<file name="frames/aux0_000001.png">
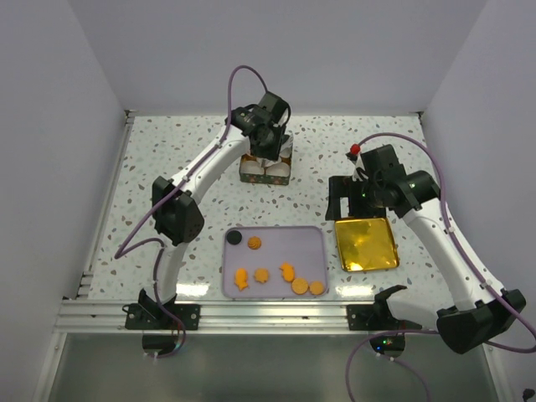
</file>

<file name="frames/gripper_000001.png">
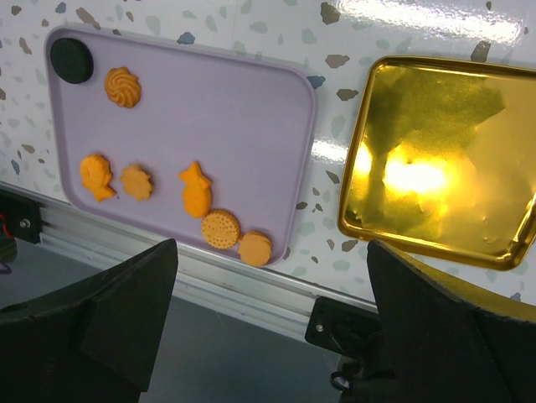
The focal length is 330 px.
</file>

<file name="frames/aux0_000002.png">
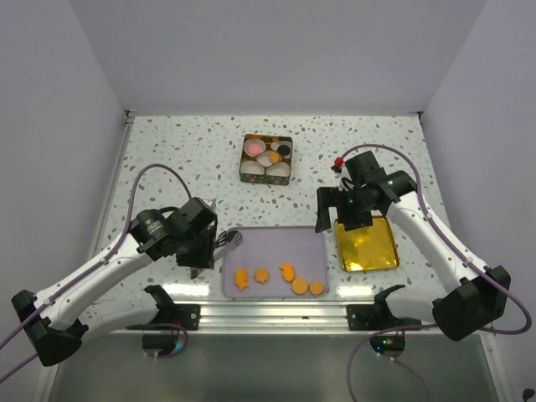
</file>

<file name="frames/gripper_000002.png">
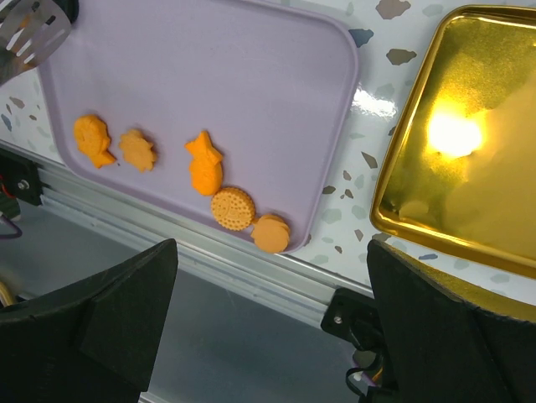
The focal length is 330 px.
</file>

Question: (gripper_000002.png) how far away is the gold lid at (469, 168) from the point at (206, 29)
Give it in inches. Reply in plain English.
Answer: Around 9.1 in, point to point.

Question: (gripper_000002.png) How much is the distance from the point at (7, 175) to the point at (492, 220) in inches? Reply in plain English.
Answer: Straight line: 22.6 in.

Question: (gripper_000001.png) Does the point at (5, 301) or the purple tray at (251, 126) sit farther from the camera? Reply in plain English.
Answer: The point at (5, 301) sits farther back.

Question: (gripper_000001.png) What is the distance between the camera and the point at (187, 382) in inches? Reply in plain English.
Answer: Estimated at 20.5 in.

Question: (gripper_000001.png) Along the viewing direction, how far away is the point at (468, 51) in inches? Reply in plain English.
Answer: Depth: 10.5 in.

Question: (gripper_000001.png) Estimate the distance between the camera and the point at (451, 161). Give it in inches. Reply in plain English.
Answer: It's about 11.8 in away.

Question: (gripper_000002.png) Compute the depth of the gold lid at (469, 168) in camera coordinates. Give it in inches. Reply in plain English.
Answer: I'd estimate 9.8 in.

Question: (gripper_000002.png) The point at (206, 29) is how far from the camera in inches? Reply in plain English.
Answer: Close to 10.3 in.

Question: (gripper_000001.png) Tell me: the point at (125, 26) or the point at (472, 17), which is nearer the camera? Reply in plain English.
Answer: The point at (472, 17), it seems.

